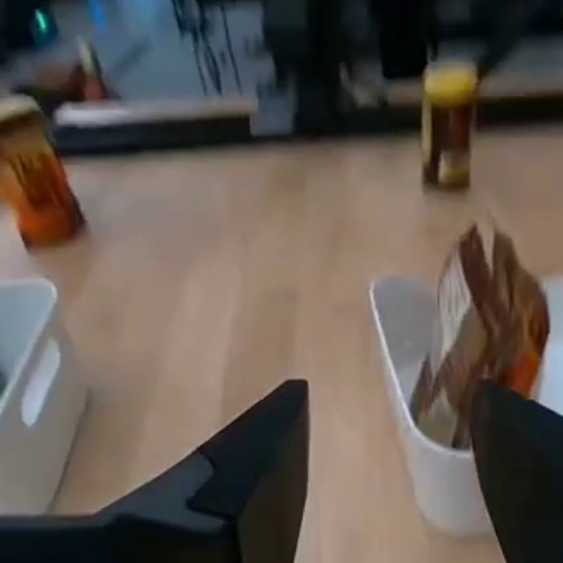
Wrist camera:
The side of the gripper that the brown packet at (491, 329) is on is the right.
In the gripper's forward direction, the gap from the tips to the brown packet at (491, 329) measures 13.2 centimetres.
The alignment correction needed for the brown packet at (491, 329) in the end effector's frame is 5.7 centimetres right and 3.4 centimetres down.
